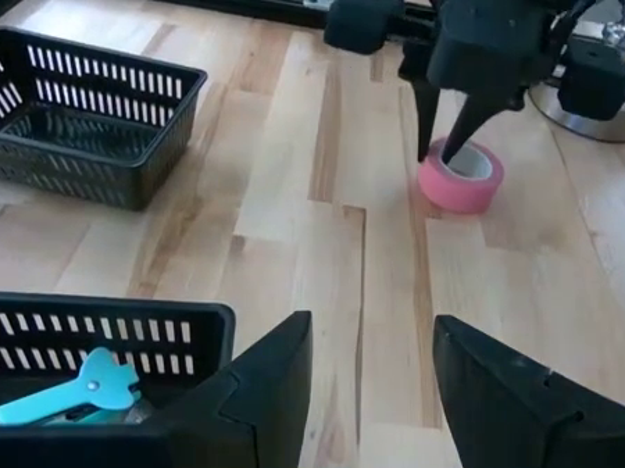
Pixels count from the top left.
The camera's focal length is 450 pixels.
Find the distance between the black basket near (x=49, y=113) and the camera. Answer in a sentence.
In camera coordinates, the black basket near (x=49, y=113) has a depth of 34.3 centimeters.
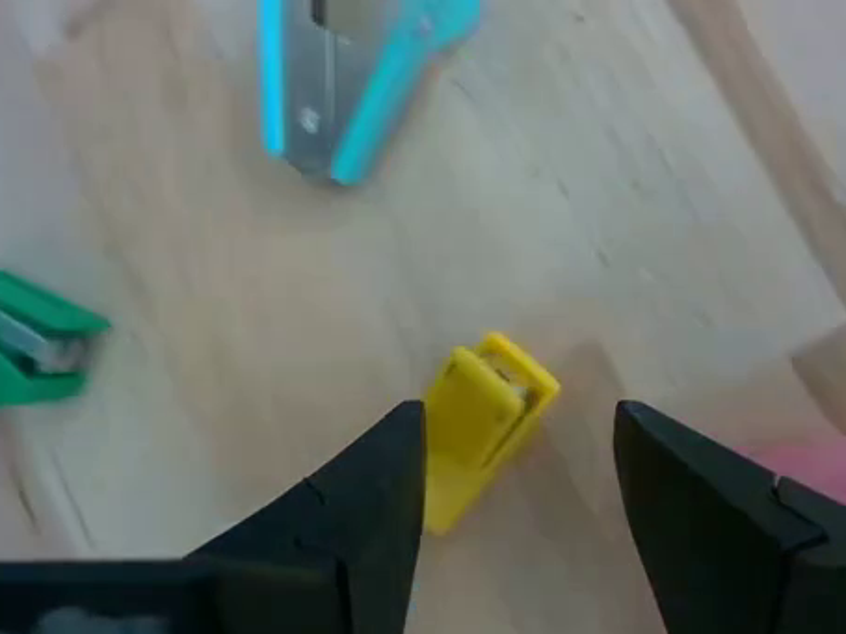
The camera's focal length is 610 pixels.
Find the distance between the small yellow stapler near (x=493, y=391) and the camera. Answer in a sentence.
In camera coordinates, the small yellow stapler near (x=493, y=391) has a depth of 11.4 centimeters.
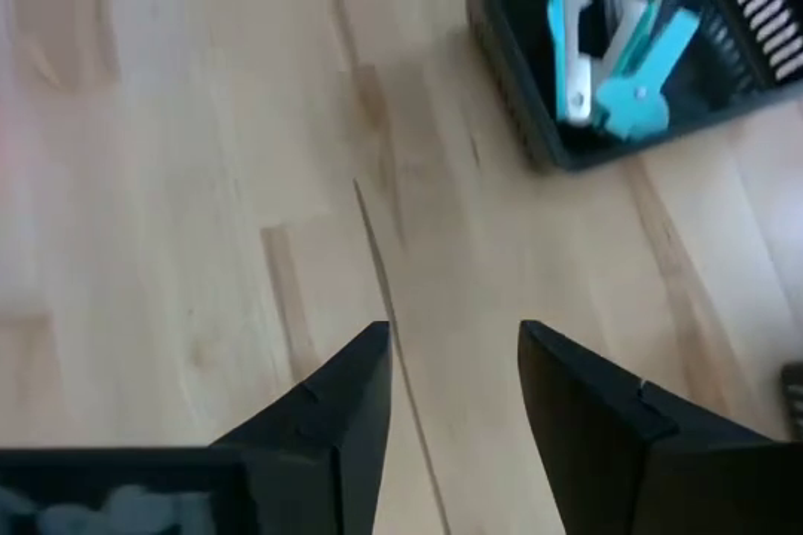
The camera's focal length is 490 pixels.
Find the distance between the black basket near (x=774, y=46) and the camera. Answer in a sentence.
In camera coordinates, the black basket near (x=774, y=46) has a depth of 22.4 centimeters.
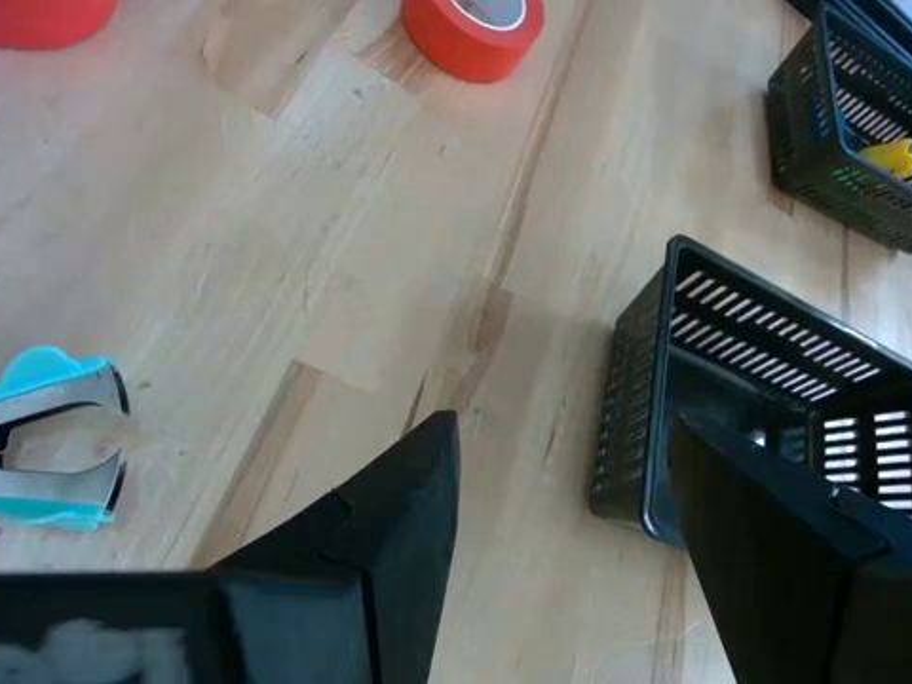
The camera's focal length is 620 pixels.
Find the distance between the teal staple remover near (x=52, y=382) and the camera. Answer in a sentence.
In camera coordinates, the teal staple remover near (x=52, y=382) has a depth of 15.2 centimeters.
